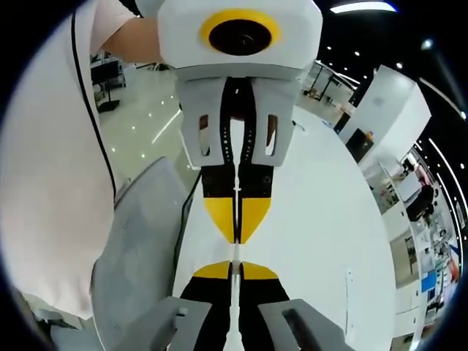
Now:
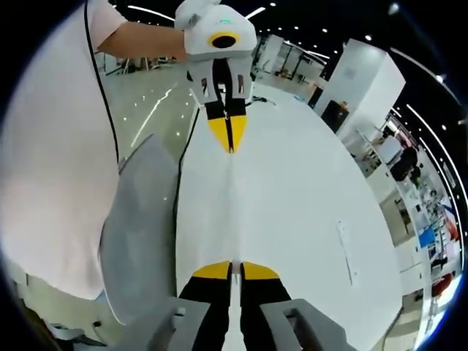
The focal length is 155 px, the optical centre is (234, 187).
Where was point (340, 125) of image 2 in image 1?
[363, 155]
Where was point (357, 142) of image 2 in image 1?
[377, 175]
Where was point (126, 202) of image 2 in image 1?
[123, 235]
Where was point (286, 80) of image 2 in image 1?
[314, 101]
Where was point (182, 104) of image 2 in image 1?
hidden
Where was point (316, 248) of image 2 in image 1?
[319, 300]
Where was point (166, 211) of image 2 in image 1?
[168, 243]
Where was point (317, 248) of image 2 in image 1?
[320, 300]
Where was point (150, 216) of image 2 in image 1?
[149, 248]
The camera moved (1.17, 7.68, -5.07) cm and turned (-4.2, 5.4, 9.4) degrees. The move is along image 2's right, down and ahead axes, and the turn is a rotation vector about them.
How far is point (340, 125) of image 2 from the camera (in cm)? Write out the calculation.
In image 1: (363, 155)
Lens distortion: too large to triangulate
Depth by eye ≈ 211.1 cm
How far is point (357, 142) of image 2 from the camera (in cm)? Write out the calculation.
In image 1: (377, 175)
Lens distortion: too large to triangulate
Depth by eye ≈ 220.2 cm
